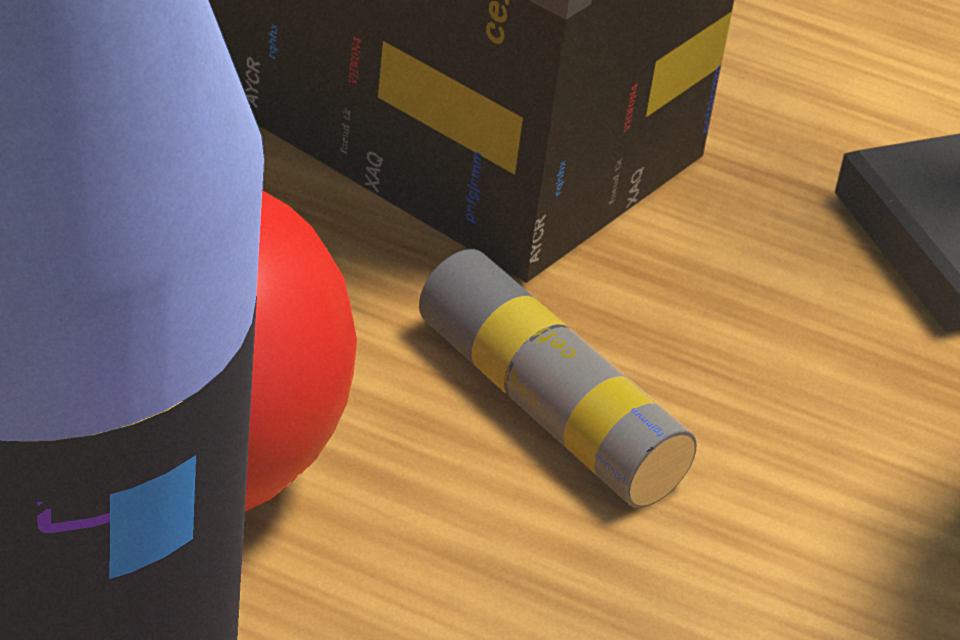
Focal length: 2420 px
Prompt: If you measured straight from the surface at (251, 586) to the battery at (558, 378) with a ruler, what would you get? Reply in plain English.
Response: Around 74 mm, point to point.

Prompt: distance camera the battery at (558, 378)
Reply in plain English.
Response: That's 470 mm.

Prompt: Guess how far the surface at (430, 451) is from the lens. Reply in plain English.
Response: Around 474 mm.

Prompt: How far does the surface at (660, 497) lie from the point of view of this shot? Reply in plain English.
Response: Maybe 469 mm.

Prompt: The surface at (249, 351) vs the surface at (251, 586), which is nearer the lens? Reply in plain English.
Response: The surface at (249, 351) is closer.

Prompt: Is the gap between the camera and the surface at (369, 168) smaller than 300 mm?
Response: No

